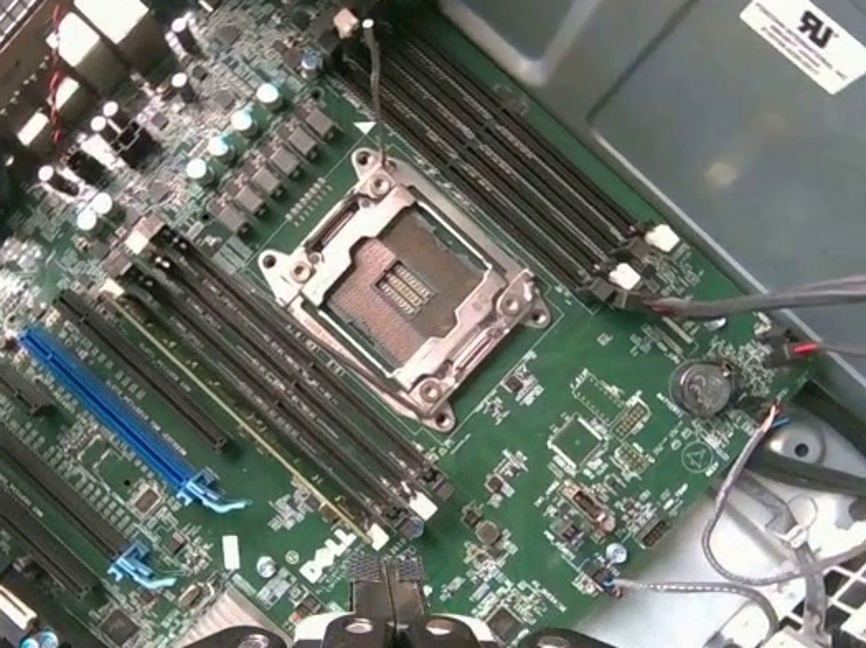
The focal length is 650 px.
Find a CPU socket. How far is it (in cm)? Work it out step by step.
Pixel: (396, 282)
Opposite edges: (325, 217), (481, 360)
Apparent span = √((481 − 325)² + (360 − 217)²) = 212 px
True span ≈ 8.3 cm
Depth = focal length × true span ÷ apparent span = 650 × 8.3 ÷ 212 = 25.4 cm
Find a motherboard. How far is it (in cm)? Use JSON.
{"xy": [310, 319], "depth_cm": 26.3}
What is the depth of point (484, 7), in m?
0.247
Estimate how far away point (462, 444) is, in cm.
26.2
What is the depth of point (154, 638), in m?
0.269
